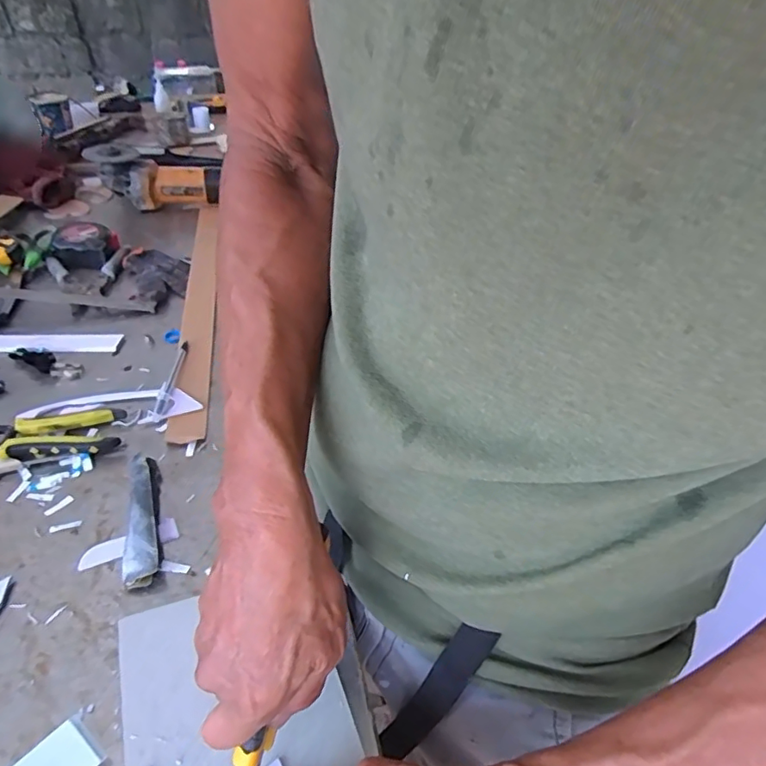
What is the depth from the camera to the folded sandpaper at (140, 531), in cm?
46.4
